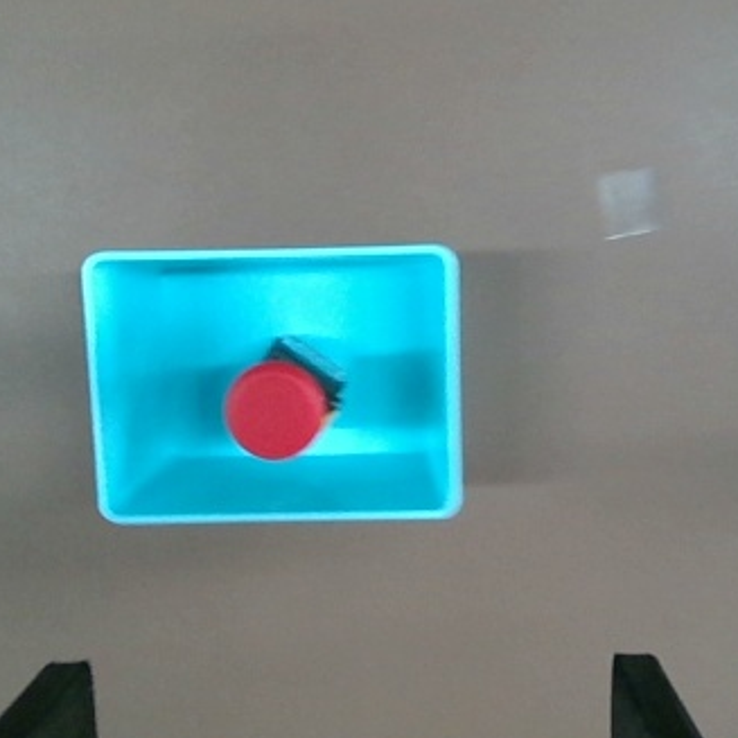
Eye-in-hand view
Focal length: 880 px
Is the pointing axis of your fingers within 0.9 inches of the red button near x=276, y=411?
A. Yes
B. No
B. No
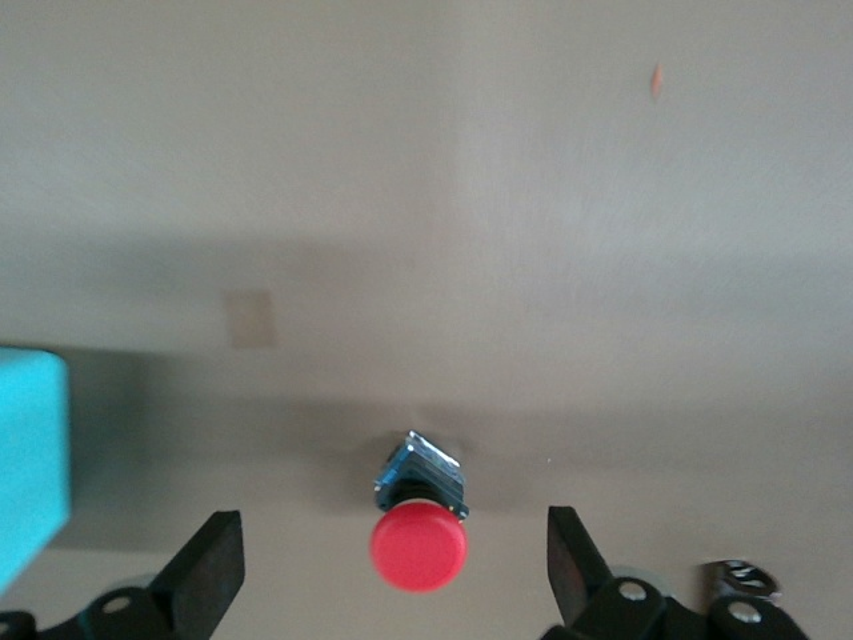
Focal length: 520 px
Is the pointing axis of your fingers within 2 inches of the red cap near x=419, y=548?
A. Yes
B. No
A. Yes
